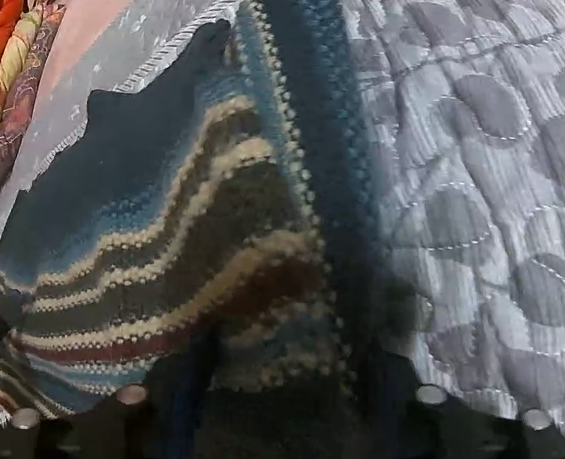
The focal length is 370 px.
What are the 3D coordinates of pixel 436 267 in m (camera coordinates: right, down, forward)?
(0.046, 0.011, 0.104)

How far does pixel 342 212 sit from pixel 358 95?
0.05 metres

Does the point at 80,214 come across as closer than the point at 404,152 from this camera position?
No

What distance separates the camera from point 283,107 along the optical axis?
0.359 ft

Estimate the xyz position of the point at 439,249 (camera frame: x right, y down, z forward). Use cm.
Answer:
(4.7, 0.6, 10.5)

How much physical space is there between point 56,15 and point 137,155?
807 mm

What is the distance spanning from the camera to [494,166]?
98 millimetres

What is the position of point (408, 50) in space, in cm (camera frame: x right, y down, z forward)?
(4.7, -6.8, 12.2)

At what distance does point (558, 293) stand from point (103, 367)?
196mm

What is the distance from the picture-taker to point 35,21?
0.61m

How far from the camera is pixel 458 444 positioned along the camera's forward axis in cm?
5.9

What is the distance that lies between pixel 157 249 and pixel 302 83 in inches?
3.50

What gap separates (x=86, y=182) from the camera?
0.22 meters

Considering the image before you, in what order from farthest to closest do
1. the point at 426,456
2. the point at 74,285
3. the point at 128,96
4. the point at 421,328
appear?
1. the point at 128,96
2. the point at 74,285
3. the point at 421,328
4. the point at 426,456

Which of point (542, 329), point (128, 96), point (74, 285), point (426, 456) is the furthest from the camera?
point (128, 96)

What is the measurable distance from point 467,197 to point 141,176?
5.83 inches

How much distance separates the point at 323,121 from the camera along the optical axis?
108mm

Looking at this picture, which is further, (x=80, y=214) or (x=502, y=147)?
(x=80, y=214)

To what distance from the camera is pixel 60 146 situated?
0.37m

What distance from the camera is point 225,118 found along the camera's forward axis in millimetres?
118

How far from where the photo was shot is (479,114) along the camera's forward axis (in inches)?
4.04

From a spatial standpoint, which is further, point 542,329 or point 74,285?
point 74,285

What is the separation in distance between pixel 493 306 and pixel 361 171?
56 mm
